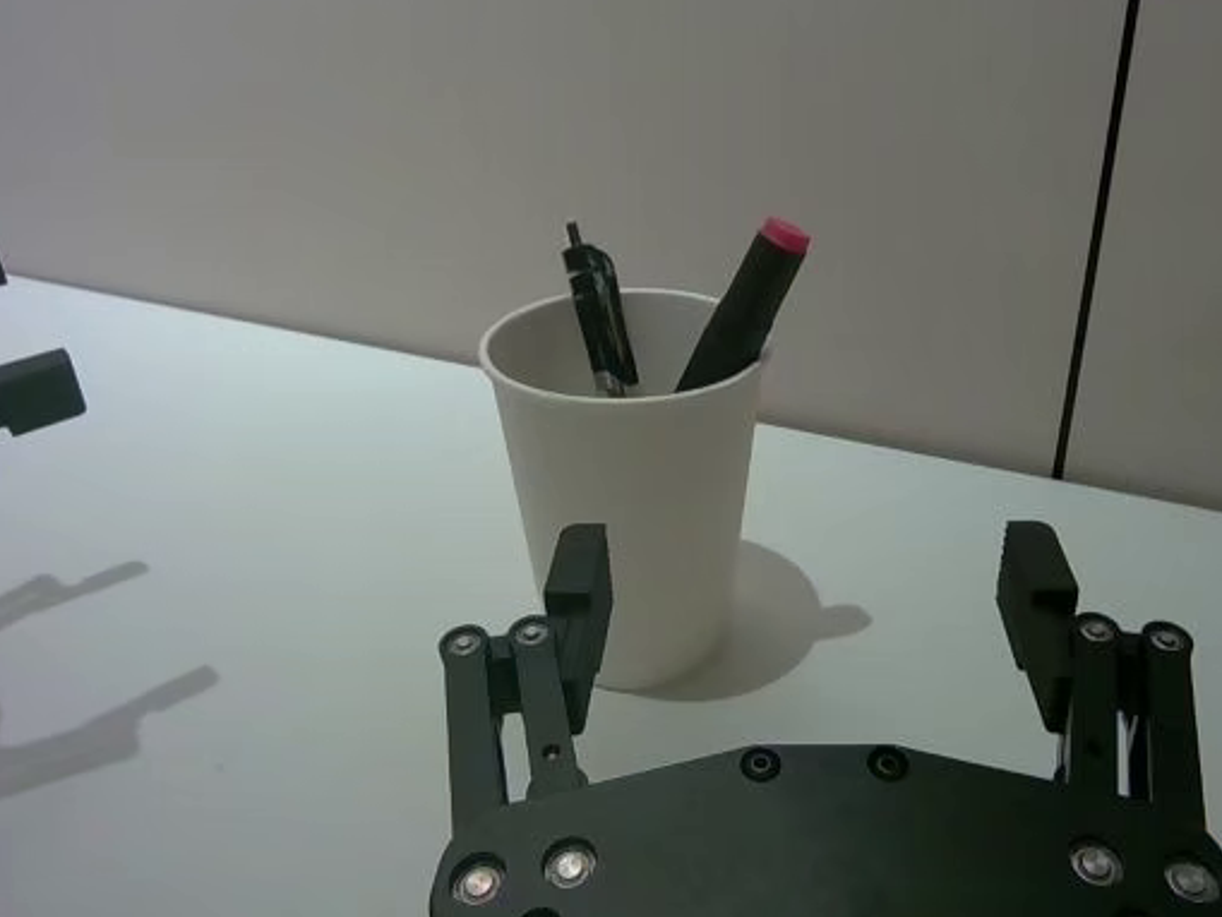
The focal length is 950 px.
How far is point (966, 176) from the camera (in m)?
0.41
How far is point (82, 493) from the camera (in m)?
0.41
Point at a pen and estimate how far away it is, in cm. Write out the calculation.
Position in the image: (728, 349)
Opposite edges: (720, 300), (772, 326)
Apparent span = √((772 - 720)² + (326 - 300)²) = 58 px
Real span ≈ 1.7 cm
Depth = focal length × real span / apparent span = 950 × 1.7 / 58 = 27.8 cm
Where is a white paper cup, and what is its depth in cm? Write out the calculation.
Position in the image: (654, 469)
Opposite edges: (521, 512), (749, 455)
Apparent span = √((749 - 521)² + (512 - 455)²) = 235 px
Real span ≈ 7.1 cm
Depth = focal length × real span / apparent span = 950 × 7.1 / 235 = 28.7 cm
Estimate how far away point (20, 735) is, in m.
0.29
